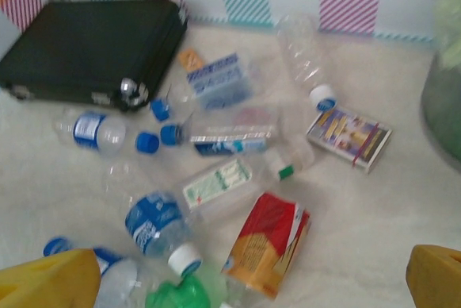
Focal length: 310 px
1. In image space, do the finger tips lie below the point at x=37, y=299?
No.
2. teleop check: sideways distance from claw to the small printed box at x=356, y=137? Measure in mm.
About 129 millimeters right.
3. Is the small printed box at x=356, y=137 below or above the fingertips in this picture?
The small printed box at x=356, y=137 appears above the fingertips in the picture.
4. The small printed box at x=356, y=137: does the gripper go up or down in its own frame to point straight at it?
Move the gripper down.
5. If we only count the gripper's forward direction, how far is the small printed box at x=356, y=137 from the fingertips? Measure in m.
Something like 0.275 meters.
